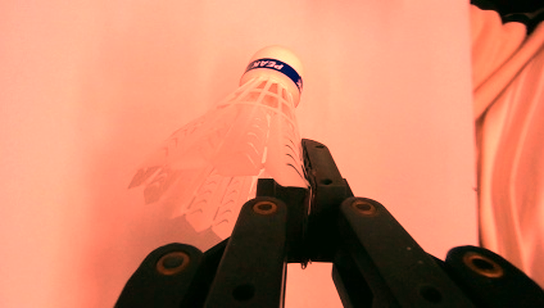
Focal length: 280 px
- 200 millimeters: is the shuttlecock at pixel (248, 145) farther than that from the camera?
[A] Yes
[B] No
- [B]
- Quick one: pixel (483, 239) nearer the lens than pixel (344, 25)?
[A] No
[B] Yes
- [A]
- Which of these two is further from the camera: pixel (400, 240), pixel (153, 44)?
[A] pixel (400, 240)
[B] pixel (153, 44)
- [B]
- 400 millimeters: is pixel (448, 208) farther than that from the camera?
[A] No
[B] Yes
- [A]
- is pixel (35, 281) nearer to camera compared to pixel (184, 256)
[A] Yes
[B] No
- [B]
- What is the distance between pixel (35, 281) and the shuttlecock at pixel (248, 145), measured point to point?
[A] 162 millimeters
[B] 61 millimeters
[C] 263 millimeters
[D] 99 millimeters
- [A]
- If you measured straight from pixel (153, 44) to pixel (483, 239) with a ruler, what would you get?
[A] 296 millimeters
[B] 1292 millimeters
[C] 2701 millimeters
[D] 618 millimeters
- [A]
